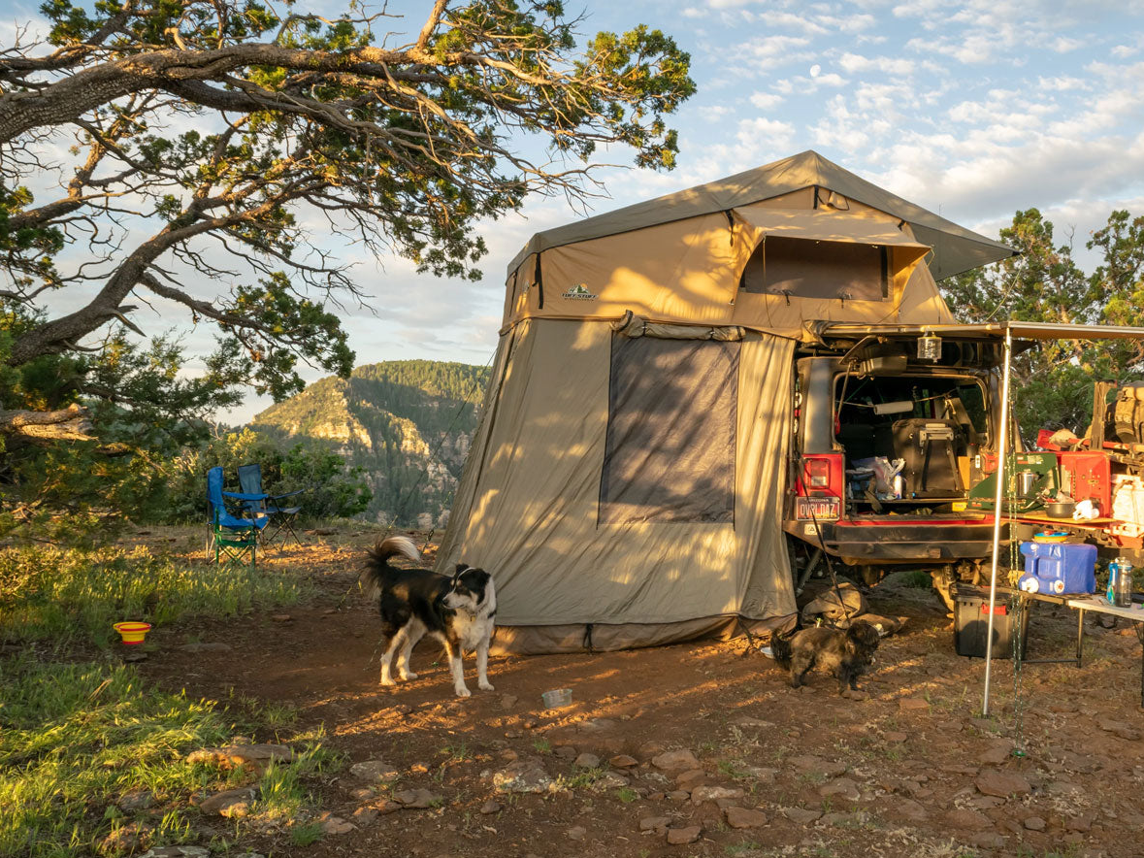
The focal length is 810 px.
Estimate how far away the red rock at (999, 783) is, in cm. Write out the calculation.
Edges: (975, 781), (1031, 787)
True span ≈ 28.1 cm
Span in the image = √((1031 - 975)² + (787 - 781)²) = 56 px
Depth = focal length × true span / span in the image = 810 × 28.1 / 56 = 406.4 cm
